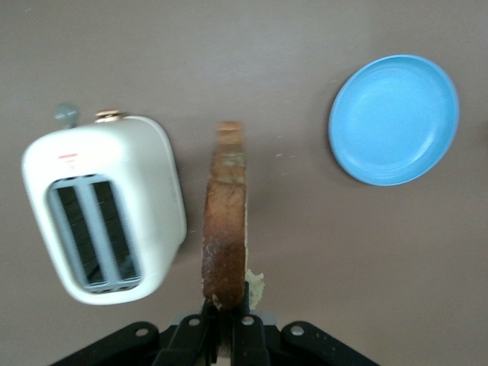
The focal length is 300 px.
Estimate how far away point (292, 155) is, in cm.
48.7
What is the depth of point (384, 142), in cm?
47.8
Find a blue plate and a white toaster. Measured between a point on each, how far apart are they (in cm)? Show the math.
Blue plate: pixel (395, 112), depth ~ 46.5 cm
White toaster: pixel (102, 184), depth ~ 33.6 cm
Gap in the image plane ~ 41.7 cm
Depth gap = 46.5 - 33.6 = 12.9 cm
Distance = sqrt(gap in the image plane**2 + depth gap**2) = sqrt(41.7**2 + 12.9**2) = 43.6 cm
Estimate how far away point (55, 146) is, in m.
0.31
